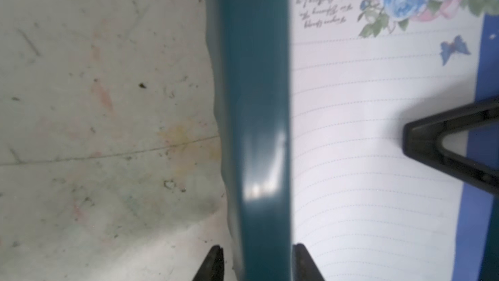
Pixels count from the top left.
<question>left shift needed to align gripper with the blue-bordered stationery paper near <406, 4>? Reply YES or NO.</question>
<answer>NO.</answer>
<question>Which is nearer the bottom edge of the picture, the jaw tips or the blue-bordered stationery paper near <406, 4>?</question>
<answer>The jaw tips.</answer>
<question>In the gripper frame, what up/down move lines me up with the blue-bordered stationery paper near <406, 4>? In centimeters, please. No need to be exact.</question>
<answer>Up: 9 centimeters.</answer>
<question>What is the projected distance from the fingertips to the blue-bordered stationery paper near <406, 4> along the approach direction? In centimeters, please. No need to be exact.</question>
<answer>About 5 centimeters.</answer>
